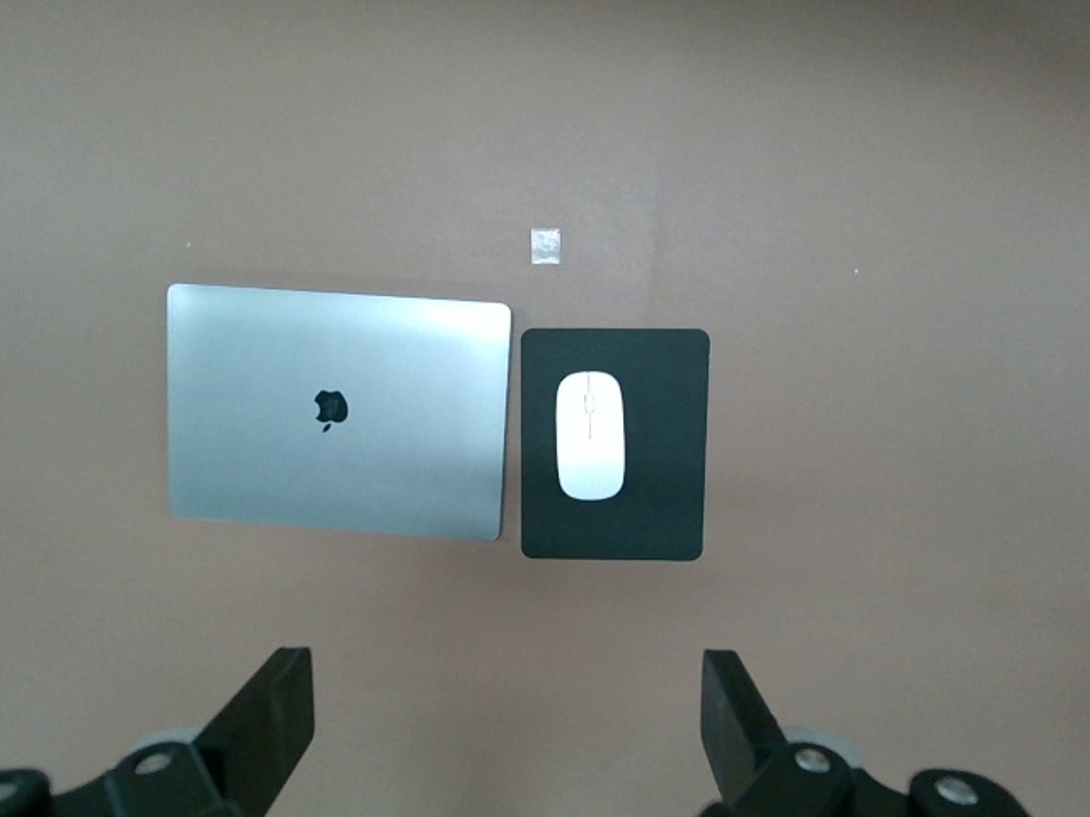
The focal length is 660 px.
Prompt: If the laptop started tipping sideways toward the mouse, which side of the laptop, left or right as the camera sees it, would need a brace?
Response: right

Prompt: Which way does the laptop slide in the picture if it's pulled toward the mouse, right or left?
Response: right

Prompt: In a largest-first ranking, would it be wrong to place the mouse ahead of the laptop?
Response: yes

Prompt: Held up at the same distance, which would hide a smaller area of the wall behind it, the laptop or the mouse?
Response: the mouse

